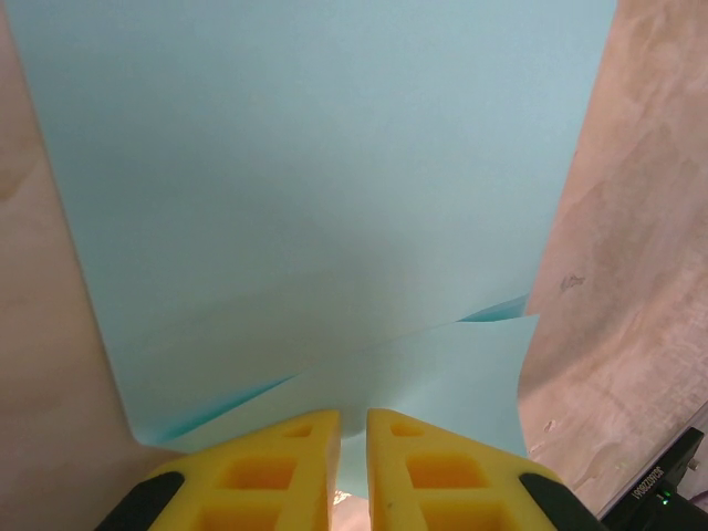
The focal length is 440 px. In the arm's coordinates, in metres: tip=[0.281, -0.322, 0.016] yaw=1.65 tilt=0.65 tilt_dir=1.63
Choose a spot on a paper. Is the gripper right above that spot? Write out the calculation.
Paper: at (301, 183)
Spot straight below the gripper: (347, 424)
Gap right in the picture ~ -0.008 m
Gap up in the picture ~ 0.054 m
Picture right, in the arm's axes = (cos(yaw), sin(yaw)) = (cos(1.65), sin(1.65)) = (-0.079, 0.997)
Picture up, in the arm's axes = (-sin(yaw), cos(yaw)) = (-0.997, -0.079)
Move = gap right * picture right + gap up * picture up = -0.008 * (-0.079, 0.997) + 0.054 * (-0.997, -0.079) = (-0.053, -0.012) m
New position = tip + move = (0.281, -0.322) + (-0.053, -0.012) = (0.228, -0.334) m
Length of the move = sqrt((-0.053)**2 + (-0.012)**2) = 0.054 m
Lined up (within 0.02 m)? 0.054 >= 0.02, so no
